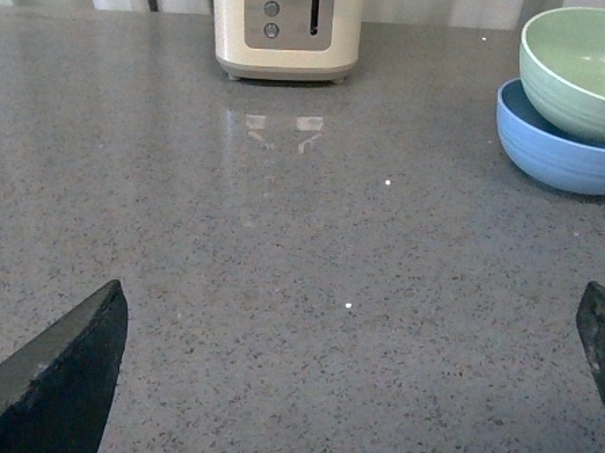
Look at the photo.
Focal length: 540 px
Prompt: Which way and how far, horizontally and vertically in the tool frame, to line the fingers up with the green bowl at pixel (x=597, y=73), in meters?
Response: 0.24 meters right; 0.07 meters down

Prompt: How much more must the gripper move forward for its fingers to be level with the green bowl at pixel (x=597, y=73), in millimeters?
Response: 346 millimeters

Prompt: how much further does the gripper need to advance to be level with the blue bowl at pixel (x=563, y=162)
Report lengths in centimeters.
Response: 25 centimeters

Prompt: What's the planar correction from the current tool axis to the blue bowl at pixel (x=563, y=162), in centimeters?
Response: 17 centimeters right; 10 centimeters down

